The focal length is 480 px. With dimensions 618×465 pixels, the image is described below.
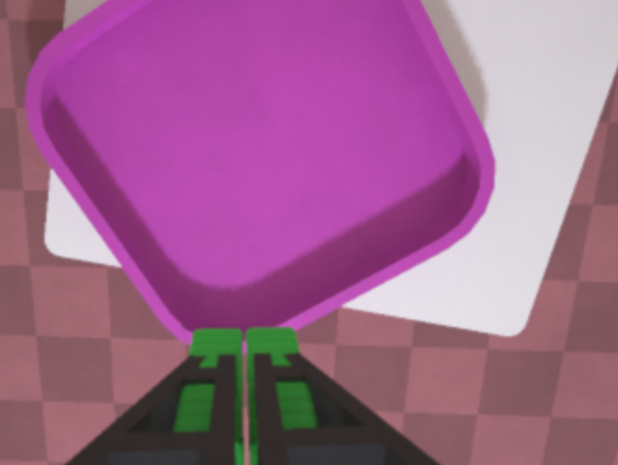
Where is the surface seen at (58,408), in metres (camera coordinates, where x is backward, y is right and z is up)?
(-0.278, -0.150, -0.104)

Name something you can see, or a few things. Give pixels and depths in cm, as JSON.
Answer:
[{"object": "tray", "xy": [264, 120], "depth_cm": 23.5}]

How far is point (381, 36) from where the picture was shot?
0.229 metres

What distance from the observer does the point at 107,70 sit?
0.219 metres

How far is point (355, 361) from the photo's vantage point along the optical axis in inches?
11.32

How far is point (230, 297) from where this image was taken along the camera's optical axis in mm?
263

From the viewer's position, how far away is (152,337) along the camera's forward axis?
10.62 inches

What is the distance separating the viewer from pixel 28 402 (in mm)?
275

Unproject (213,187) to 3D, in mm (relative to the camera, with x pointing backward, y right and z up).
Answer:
(-243, -50, 23)

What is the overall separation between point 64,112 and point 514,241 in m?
0.244

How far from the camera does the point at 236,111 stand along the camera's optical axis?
0.761ft

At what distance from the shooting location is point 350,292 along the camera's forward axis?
0.824 feet
